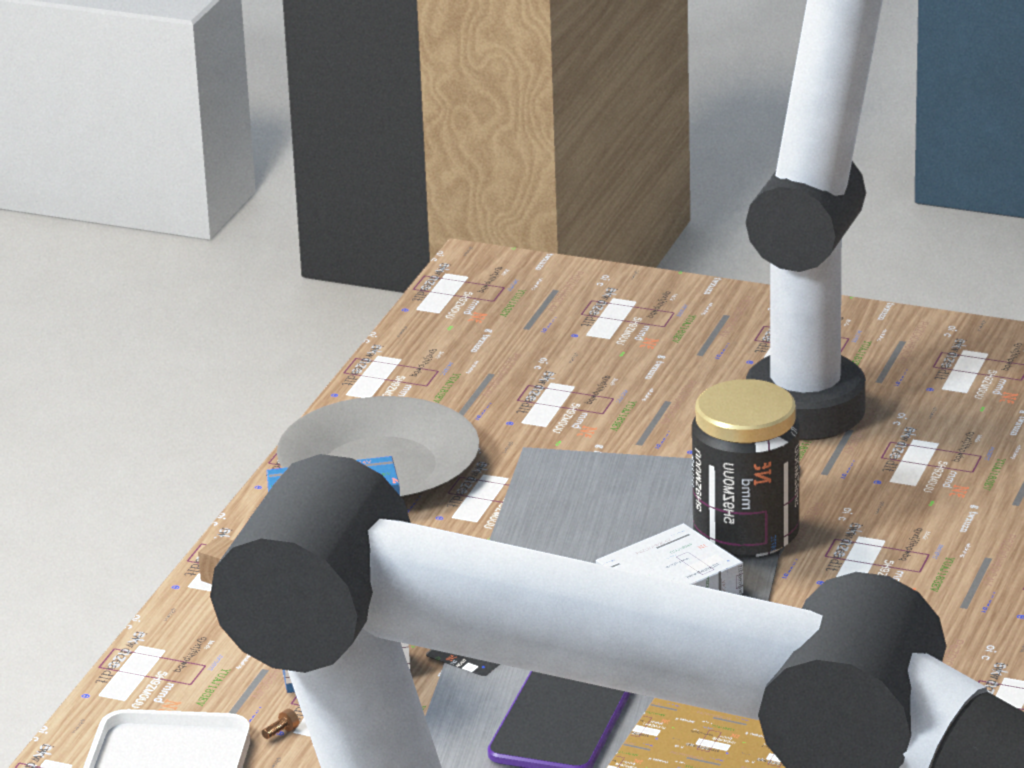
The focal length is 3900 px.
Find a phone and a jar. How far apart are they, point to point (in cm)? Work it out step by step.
Phone: pixel (556, 723), depth ≈ 274.6 cm
Jar: pixel (746, 467), depth ≈ 289.9 cm
Offset across the image ≈ 22.7 cm
Depth offset = 289.9 - 274.6 = 15.3 cm
Total distance = √(offset across the image² + depth offset²) = √(22.7² + 15.3²) = 27.4 cm
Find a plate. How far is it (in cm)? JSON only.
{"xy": [384, 430], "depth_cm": 312.2}
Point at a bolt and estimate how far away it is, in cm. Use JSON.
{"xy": [283, 722], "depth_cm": 276.0}
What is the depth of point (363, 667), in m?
2.221
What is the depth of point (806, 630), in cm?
221.6
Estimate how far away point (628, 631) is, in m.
2.202
